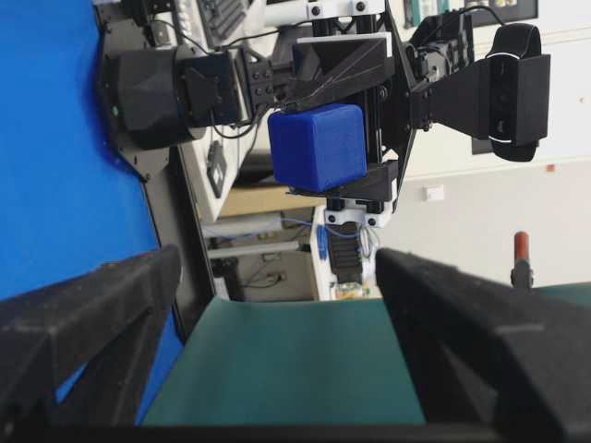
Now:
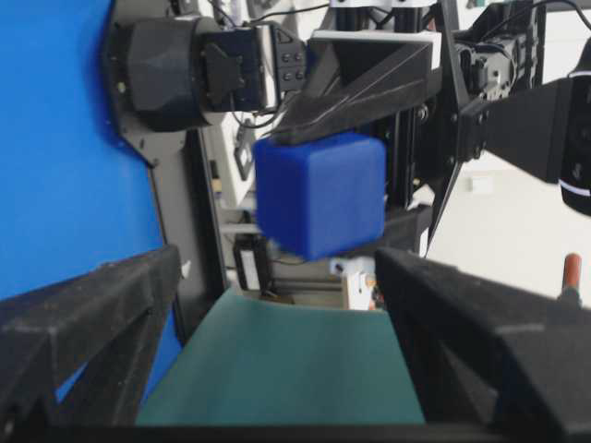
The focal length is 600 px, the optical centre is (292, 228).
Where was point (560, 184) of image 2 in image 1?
[490, 138]
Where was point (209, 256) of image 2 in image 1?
[196, 264]
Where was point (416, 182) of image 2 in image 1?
[383, 148]
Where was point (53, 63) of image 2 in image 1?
[58, 92]
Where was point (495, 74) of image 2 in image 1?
[434, 68]
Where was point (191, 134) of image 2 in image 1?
[174, 151]
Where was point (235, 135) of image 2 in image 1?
[206, 156]
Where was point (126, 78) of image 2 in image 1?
[118, 103]
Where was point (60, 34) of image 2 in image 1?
[62, 67]
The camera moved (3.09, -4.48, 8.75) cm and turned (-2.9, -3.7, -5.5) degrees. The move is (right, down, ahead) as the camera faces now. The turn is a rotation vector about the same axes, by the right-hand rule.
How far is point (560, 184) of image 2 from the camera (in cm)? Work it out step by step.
Match in image 1: (490, 138)
Lens distortion: small
With the camera's turn undone = (490, 138) rotated by (2.9, 3.7, 5.5) degrees = (545, 126)
Shift in y = 126 - 184 = -58 px
Pixels from centre = 126 - 228 = -102 px
Depth = (focal length · move down - pixels from centre · move ahead) / shift = (600 · (-4.48) - (-102) · 8.75) / (-58) = (-2688 - (-892.5)) / (-58) = -1795.5 / (-58) = 31.0 cm
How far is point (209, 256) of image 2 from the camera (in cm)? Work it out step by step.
Match in image 1: (196, 264)
Lens distortion: small
With the camera's turn undone = (196, 264) rotated by (2.9, 3.7, 5.5) degrees = (234, 226)
Shift in y = 226 - 256 = -30 px
Pixels from centre = 226 - 228 = -2 px
Depth = (focal length · move down - pixels from centre · move ahead) / shift = (600 · (-4.48) - (-2) · 8.75) / (-30) = (-2688 - (-17.5)) / (-30) = -2670.5 / (-30) = 89.0 cm
